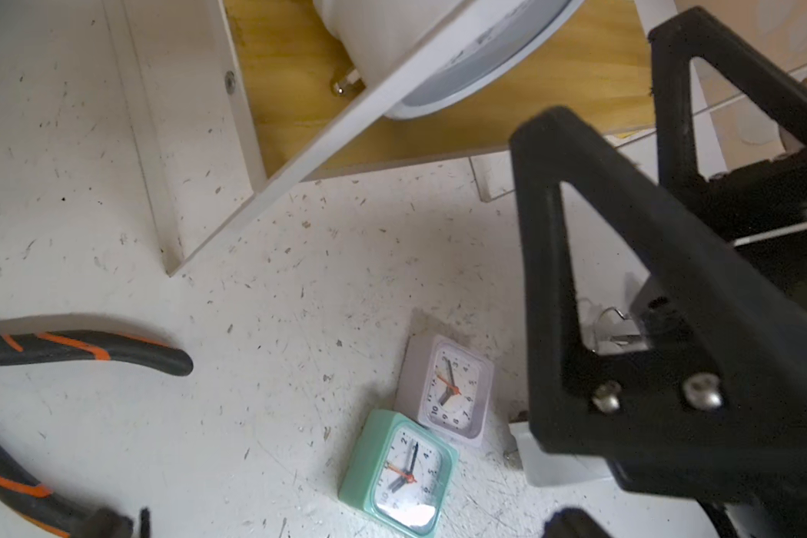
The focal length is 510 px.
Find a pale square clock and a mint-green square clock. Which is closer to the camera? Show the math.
Pale square clock: at (451, 390), depth: about 35.9 cm
Mint-green square clock: at (399, 473), depth: about 31.7 cm
Comparison: 31.7 < 35.9
Answer: mint-green square clock
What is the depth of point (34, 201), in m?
0.27
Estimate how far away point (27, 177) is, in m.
0.27
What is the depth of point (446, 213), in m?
0.43
